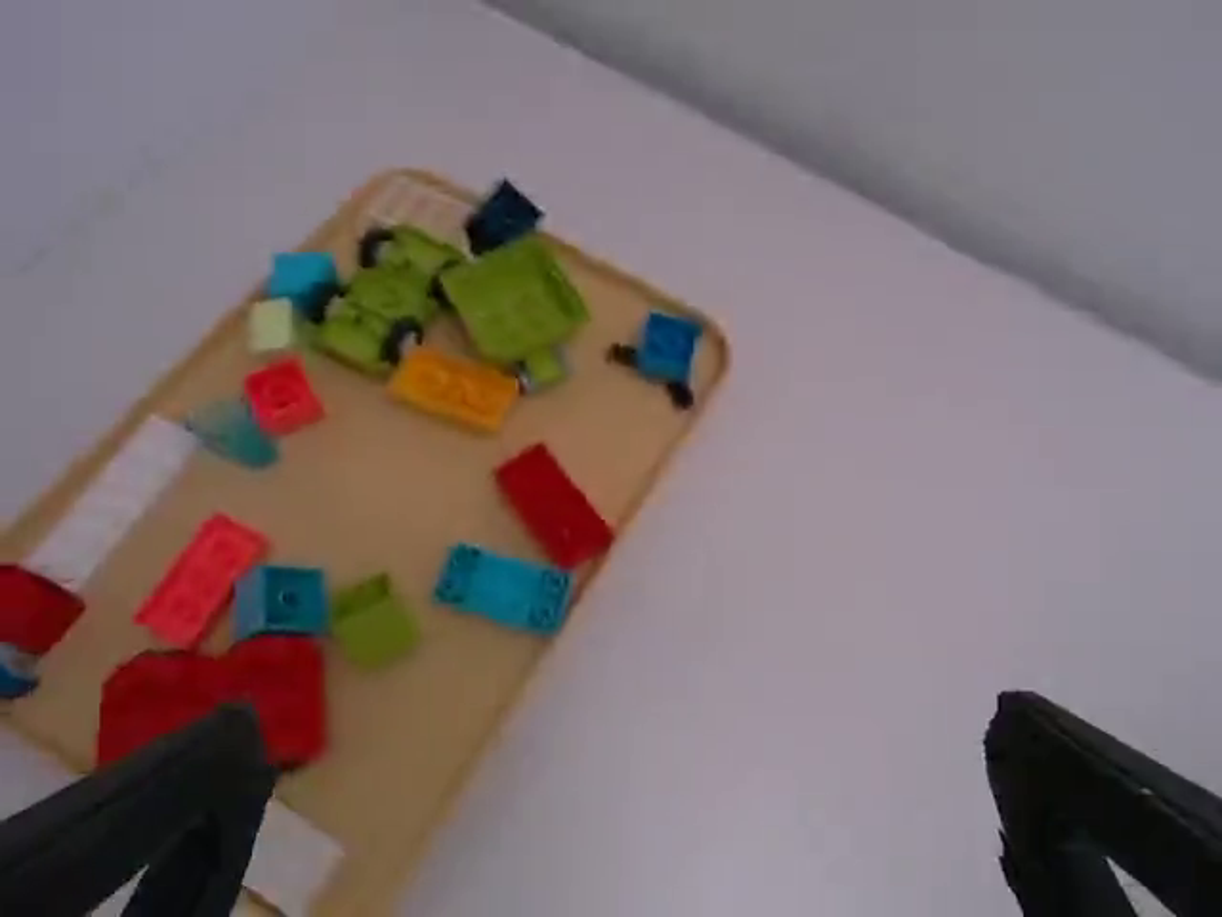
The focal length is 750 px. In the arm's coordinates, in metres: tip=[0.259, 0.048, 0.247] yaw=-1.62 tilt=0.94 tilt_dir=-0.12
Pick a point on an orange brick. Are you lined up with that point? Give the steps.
Orange brick: at (455, 390)
Where the gripper would land, going straight down: (574, 819)
Offset right in the image ≈ -0.074 m
Offset up in the image ≈ 0.216 m
Image right, in the arm's axes = (cos(yaw), sin(yaw)) = (cos(-1.62), sin(-1.62)) = (-0.049, -0.999)
Image up, in the arm's axes = (-sin(yaw), cos(yaw)) = (0.999, -0.049)
Move = offset right × image right + offset up × image up = -0.074 × (-0.049, -0.999) + 0.216 × (0.999, -0.049) = (0.219, 0.063) m
Target = tip + move = (0.259, 0.048) + (0.219, 0.063) = (0.478, 0.111) m
Distance to move = √(0.219² + 0.063²) = 0.228 m
Lined up (within 0.02 m)? 0.228 ≥ 0.02, so no
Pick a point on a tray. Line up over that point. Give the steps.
Tray: at (411, 501)
Where the gripper would land, going straight down: (574, 819)
Offset right in the image ≈ -0.094 m
Offset up in the image ≈ 0.157 m
Image right, in the arm's axes = (cos(yaw), sin(yaw)) = (cos(-1.62), sin(-1.62)) = (-0.049, -0.999)
Image up, in the arm's axes = (-sin(yaw), cos(yaw)) = (0.999, -0.049)
Move = offset right × image right + offset up × image up = -0.094 × (-0.049, -0.999) + 0.157 × (0.999, -0.049) = (0.161, 0.086) m
Target = tip + move = (0.259, 0.048) + (0.161, 0.086) = (0.420, 0.134) m
Distance to move = √(0.161² + 0.086²) = 0.183 m
Lined up before moving (within 0.02 m)? 0.183 ≥ 0.02, so no
